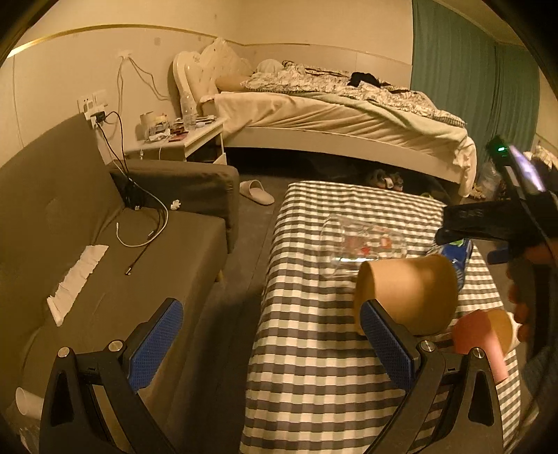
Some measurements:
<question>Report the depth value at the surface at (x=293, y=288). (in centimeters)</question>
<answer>Around 23.5 cm.</answer>
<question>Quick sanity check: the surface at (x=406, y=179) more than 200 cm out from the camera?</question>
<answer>No.</answer>
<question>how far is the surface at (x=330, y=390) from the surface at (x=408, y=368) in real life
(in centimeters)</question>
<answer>Around 13.1 cm.</answer>
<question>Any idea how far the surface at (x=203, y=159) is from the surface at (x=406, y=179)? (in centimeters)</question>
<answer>Around 146.0 cm.</answer>
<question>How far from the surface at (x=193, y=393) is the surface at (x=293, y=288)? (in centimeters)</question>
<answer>Around 58.4 cm.</answer>
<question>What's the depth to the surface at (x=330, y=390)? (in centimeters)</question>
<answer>Around 15.4 cm.</answer>
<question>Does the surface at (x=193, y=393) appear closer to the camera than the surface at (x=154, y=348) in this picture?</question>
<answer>No.</answer>
